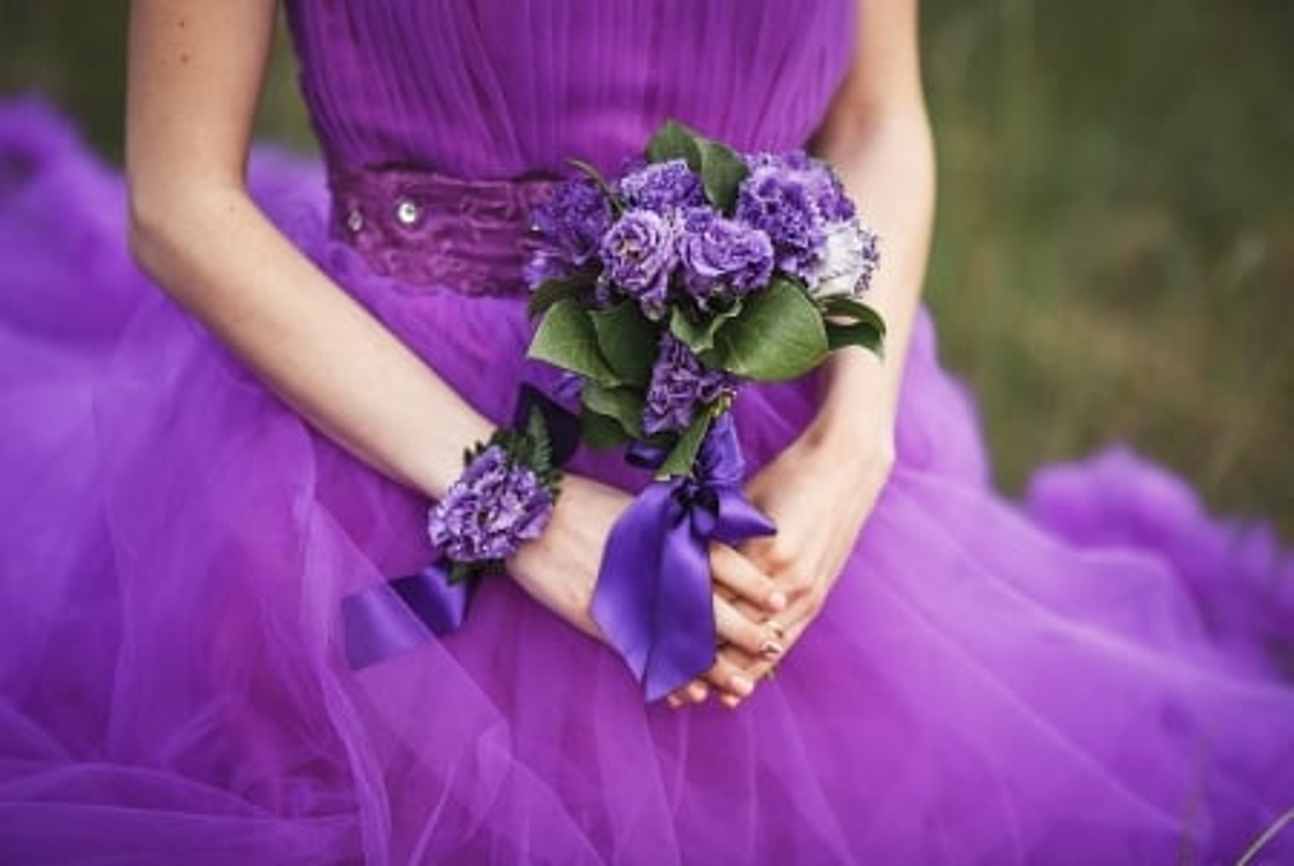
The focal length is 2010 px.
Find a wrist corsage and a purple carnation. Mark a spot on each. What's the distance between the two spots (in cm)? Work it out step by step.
Wrist corsage: at (467, 533), depth ≈ 115.9 cm
Purple carnation: at (795, 208), depth ≈ 107.4 cm
Offset in the image plane ≈ 25.5 cm
Depth offset = 115.9 - 107.4 = 8.5 cm
Distance = sqrt(offset in the image plane^2 + depth offset^2) = sqrt(25.5^2 + 8.5^2) = 26.9 cm
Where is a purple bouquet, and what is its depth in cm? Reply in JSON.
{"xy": [688, 346], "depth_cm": 108.2}
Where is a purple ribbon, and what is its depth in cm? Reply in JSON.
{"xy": [674, 565], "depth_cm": 115.0}
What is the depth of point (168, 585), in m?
1.210
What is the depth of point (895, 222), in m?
1.362
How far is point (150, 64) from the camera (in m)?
1.173
